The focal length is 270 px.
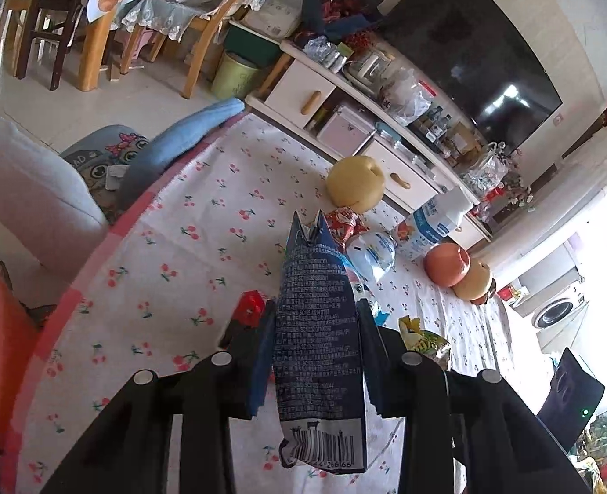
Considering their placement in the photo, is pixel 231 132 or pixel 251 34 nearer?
pixel 231 132

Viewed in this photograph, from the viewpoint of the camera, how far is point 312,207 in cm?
33.3

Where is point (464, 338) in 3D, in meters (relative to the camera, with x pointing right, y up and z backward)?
(0.265, -0.155, -0.370)

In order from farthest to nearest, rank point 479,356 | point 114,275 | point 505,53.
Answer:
point 505,53 > point 479,356 > point 114,275

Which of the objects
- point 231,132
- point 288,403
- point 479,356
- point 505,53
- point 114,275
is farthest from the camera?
point 505,53

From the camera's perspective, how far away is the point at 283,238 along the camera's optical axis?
27.3 centimetres

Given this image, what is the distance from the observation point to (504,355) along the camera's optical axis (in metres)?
0.436

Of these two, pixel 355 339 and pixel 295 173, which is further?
pixel 295 173

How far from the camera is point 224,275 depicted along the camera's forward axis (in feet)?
0.689

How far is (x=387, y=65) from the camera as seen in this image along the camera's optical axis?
1.108 m

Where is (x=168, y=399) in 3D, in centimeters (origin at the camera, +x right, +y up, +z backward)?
(-4.2, -4.8, -6.7)

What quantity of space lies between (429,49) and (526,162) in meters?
1.116

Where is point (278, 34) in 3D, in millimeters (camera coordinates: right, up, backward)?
(-142, 1060, -1034)

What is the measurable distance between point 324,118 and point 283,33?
51.9 centimetres

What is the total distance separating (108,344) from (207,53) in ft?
5.078

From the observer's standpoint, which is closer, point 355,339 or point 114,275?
point 355,339

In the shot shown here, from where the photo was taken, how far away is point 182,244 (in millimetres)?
202

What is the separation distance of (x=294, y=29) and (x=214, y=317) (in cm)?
141.0

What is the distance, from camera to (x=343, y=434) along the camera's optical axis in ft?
0.264

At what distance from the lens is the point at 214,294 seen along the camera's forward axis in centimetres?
19.6

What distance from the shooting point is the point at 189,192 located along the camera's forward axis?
23.4cm

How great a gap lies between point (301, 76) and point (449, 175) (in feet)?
3.227

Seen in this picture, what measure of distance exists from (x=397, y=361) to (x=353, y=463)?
0.145 ft
